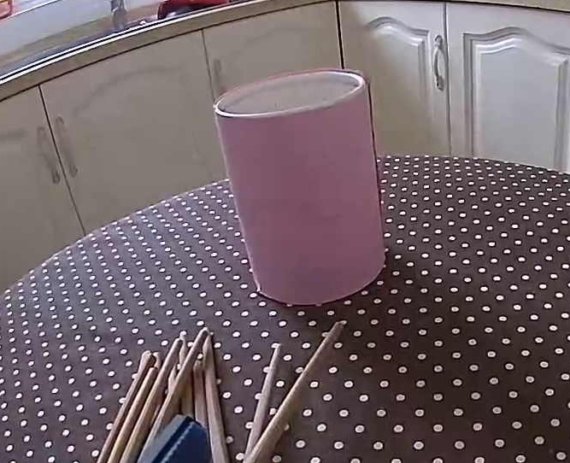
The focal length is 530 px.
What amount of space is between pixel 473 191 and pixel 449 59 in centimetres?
96.6

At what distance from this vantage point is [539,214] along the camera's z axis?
0.318m

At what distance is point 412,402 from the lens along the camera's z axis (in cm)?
21.5

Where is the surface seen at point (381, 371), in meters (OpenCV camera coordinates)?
(0.044, 0.065, 0.236)

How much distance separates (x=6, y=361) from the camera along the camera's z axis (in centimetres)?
29.9

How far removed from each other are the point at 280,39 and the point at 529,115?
27.56 inches

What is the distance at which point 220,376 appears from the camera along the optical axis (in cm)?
25.6

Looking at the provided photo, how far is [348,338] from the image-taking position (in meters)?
0.261

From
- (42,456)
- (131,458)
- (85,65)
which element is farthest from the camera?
(85,65)

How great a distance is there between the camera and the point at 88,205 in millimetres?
1236

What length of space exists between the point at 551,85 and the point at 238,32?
2.585 feet

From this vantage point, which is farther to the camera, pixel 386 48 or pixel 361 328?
pixel 386 48

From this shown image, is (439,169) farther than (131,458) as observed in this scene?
Yes

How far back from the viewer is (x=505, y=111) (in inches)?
44.51

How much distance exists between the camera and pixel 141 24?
142.1cm

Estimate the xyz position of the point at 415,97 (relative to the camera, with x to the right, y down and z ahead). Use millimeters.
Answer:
(338, -363, 1356)

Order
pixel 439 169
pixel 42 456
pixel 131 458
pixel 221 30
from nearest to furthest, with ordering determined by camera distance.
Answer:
1. pixel 131 458
2. pixel 42 456
3. pixel 439 169
4. pixel 221 30

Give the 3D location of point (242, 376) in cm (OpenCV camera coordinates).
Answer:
(-2.3, 7.0, 25.2)

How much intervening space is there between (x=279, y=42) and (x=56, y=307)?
3.959 feet

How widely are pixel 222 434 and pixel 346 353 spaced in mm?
74

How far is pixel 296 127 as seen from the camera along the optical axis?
9.53 inches

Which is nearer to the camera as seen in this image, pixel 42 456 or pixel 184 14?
pixel 42 456

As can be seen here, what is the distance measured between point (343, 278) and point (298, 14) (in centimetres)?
128.0
